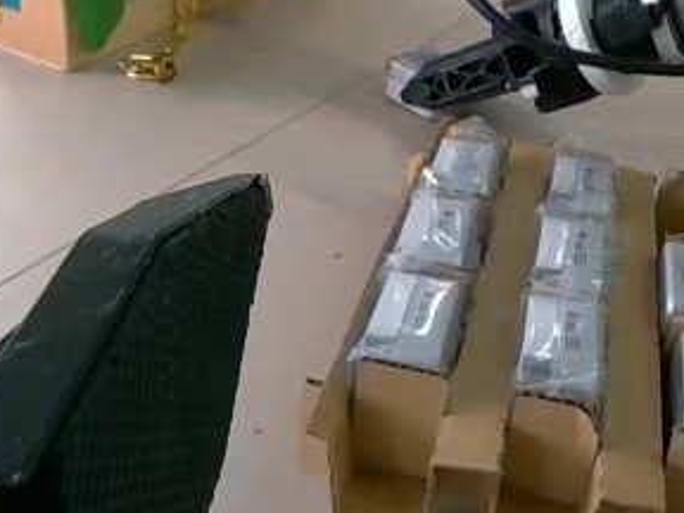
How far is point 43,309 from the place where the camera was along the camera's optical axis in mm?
75

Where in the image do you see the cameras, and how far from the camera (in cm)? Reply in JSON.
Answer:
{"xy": [568, 255], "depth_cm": 29.6}

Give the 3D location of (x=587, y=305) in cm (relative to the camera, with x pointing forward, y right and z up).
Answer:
(27.5, 7.3, -1.5)

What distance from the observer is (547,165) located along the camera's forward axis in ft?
1.171

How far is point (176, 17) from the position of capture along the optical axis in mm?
523

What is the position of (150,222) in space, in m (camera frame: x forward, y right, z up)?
(0.085, -0.016, 0.003)

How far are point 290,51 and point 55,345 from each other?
468 mm

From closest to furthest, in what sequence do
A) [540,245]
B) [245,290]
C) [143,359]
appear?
[143,359], [245,290], [540,245]

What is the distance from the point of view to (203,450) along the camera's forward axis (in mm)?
87

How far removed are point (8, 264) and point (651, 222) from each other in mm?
232

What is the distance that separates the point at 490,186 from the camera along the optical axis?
337 mm

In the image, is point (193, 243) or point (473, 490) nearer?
point (193, 243)

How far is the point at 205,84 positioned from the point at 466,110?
0.436 ft

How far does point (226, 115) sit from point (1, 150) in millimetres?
99

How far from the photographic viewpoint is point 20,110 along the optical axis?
1.475 ft

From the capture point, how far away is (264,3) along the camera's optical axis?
0.580 meters

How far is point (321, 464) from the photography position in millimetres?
266

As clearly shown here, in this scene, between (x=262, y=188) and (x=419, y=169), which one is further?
(x=419, y=169)
